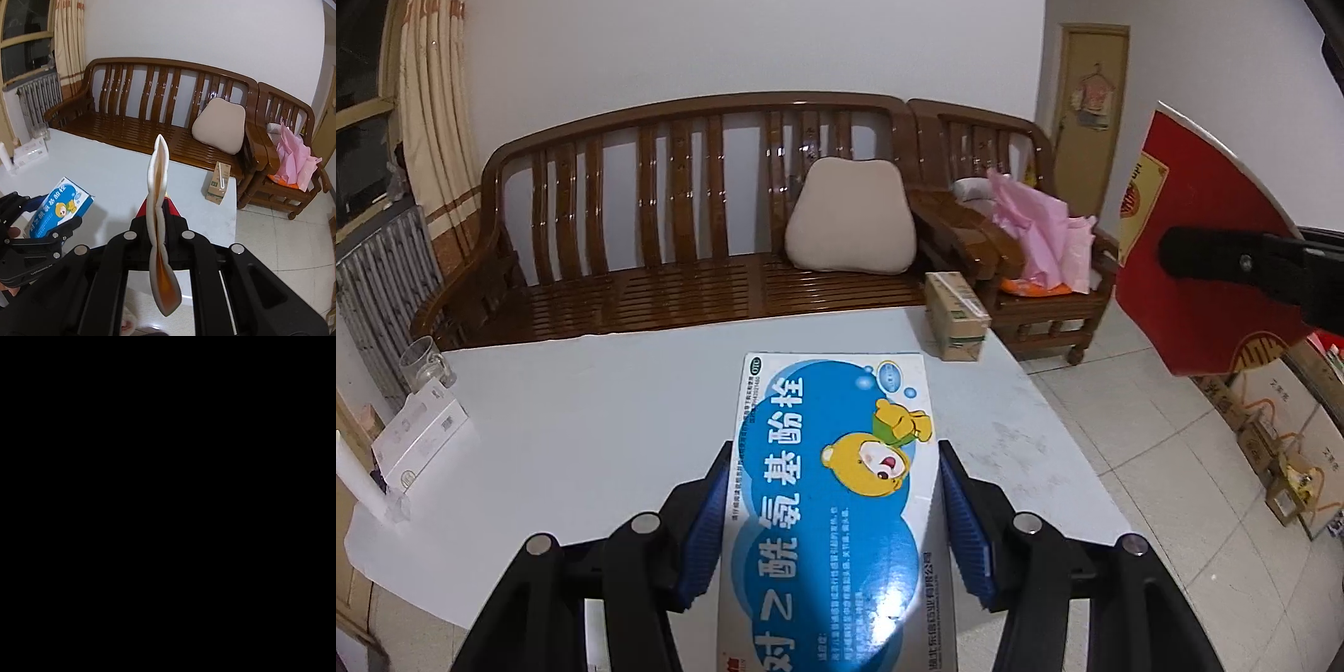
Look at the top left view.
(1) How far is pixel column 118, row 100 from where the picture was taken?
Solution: around 1425 mm
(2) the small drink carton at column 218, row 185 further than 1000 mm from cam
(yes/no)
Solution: no
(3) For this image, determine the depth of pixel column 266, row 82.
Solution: around 1060 mm
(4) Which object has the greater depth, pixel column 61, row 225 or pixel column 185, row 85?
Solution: pixel column 185, row 85
